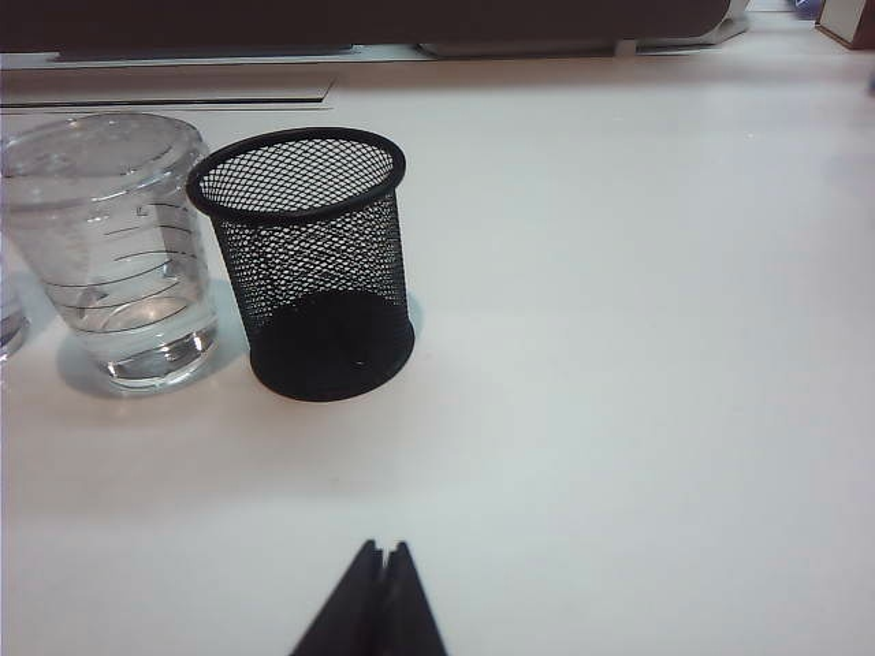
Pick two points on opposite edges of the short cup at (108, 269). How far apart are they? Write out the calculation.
True span ≈ 12.6 cm
Edges: (99, 113), (115, 389)
Span in pixels = √((115 − 99)² + (389 − 113)²) = 276 px
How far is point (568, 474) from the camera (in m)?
0.252
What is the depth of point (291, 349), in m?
0.275
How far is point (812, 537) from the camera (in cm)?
22.6
